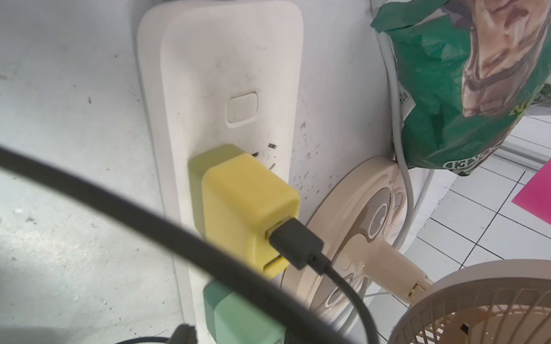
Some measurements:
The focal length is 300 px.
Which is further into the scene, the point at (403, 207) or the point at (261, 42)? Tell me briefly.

The point at (403, 207), I'd say.

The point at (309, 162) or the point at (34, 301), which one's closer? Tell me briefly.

The point at (34, 301) is the nearer one.

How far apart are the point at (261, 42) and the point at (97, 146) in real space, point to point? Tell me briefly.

Estimated: 8.4 cm.

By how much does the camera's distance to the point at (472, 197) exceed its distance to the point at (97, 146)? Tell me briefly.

Roughly 60.2 cm farther from the camera.

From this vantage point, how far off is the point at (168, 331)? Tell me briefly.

The depth is 22.4 cm.

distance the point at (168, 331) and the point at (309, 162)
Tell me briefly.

Roughly 16.9 cm in a straight line.

